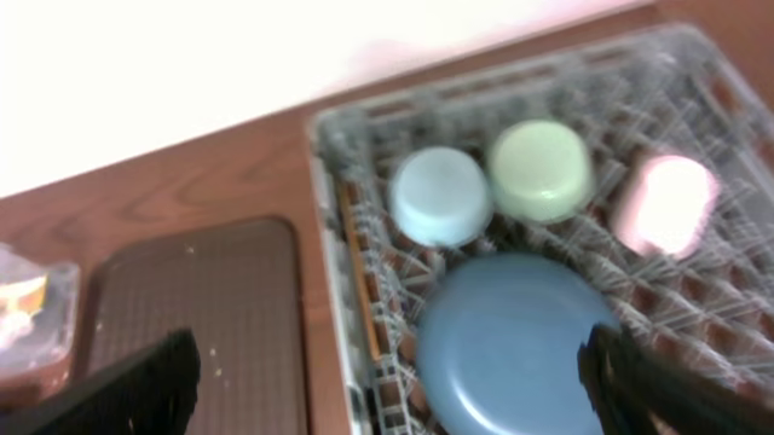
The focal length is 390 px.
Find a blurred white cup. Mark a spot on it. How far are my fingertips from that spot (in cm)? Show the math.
Where the fingertips would meet: pixel (382, 359), depth ~ 9.5 cm
Blurred white cup: pixel (665, 204), depth ~ 36.8 cm
Forward = object depth - fingertip depth = 36.8 - 9.5 = 27.3 cm
Right of the fingertips ~ 26.7 cm
Down from the fingertips ~ -4.5 cm
Straight-line distance = sqrt(forward**2 + right**2 + down**2) = sqrt(27.3**2 + 26.7**2 + (-4.5)**2) = 38.5 cm
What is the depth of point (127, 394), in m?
0.070
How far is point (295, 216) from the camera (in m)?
0.550
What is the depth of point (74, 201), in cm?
62.1
